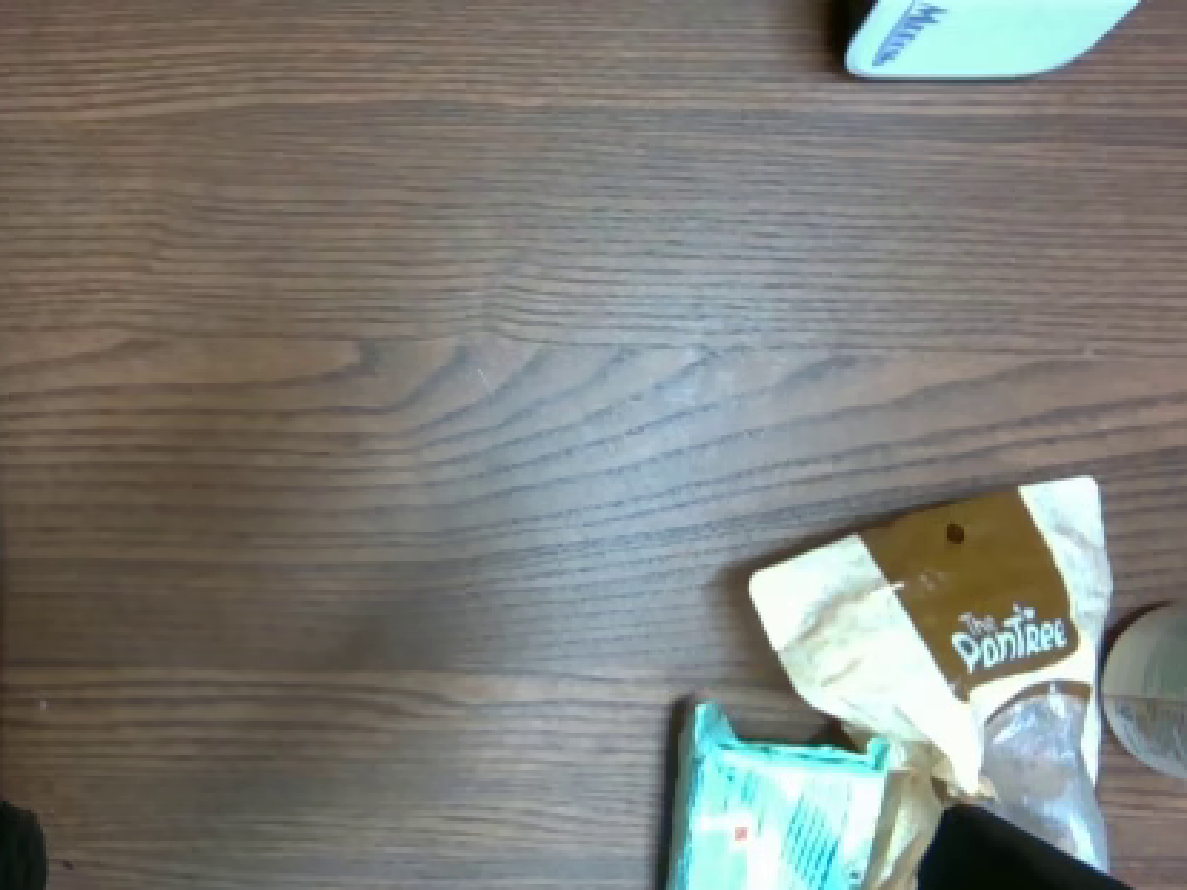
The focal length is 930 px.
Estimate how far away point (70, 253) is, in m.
0.34
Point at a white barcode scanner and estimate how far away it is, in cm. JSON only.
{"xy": [945, 52], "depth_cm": 32.6}
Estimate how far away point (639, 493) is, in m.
0.35
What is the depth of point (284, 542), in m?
0.34
